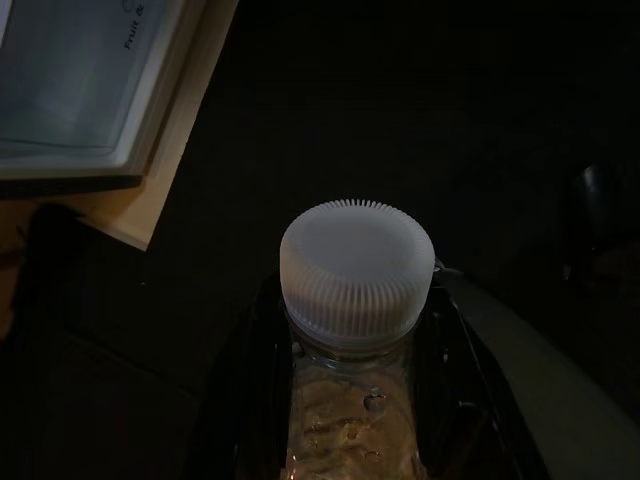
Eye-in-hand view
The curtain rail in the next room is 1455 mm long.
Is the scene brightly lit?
No, it's quite dark.

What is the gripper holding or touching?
The dark gripper appears to be holding a clear bottle.

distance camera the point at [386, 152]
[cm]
about 56.3 centimetres

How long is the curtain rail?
The curtain rail is 1455 mm long.

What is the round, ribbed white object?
It is a screw cap.

